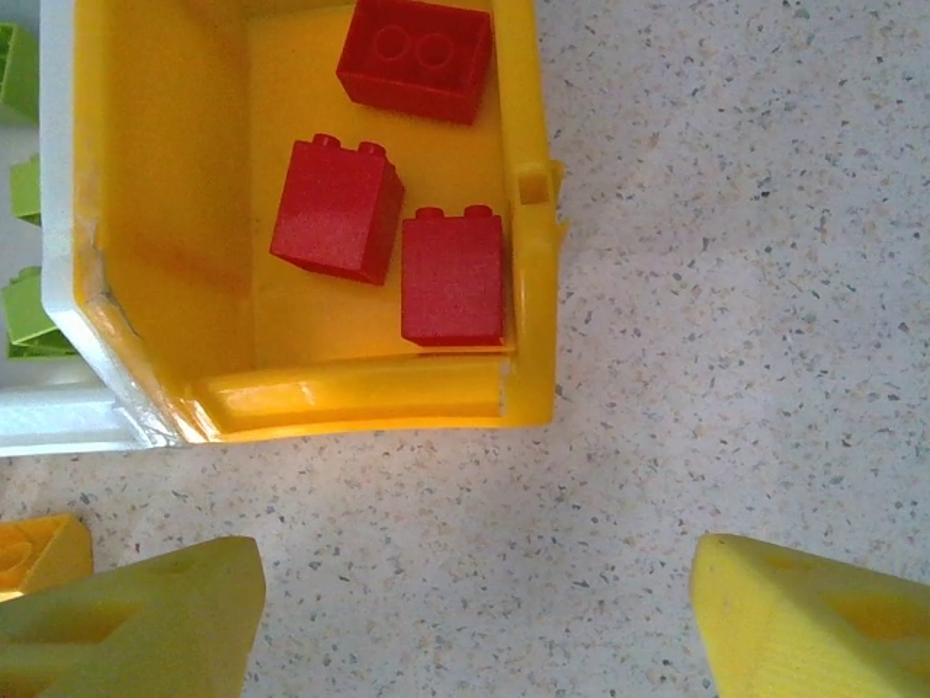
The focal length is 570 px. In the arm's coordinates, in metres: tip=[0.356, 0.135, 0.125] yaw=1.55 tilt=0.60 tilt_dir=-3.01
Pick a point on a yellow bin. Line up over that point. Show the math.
Yellow bin: pixel (146, 218)
Going straight down, the gripper lands at: (507, 491)
Gap right in the image ≈ -0.096 m
Gap up in the image ≈ 0.081 m
Image right, in the arm's axes = (cos(yaw), sin(yaw)) = (cos(1.55), sin(1.55)) = (0.021, 1.000)
Image up, in the arm's axes = (-sin(yaw), cos(yaw)) = (-1.000, 0.021)
Move = gap right × image right + gap up × image up = -0.096 × (0.021, 1.000) + 0.081 × (-1.000, 0.021) = (-0.083, -0.094) m
New position = tip + move = (0.356, 0.135) + (-0.083, -0.094) = (0.273, 0.041) m
Length of the move = √((-0.083)² + (-0.094)²) = 0.125 m
Lined up before moving (within 0.02 m)? 0.125 ≥ 0.02, so no
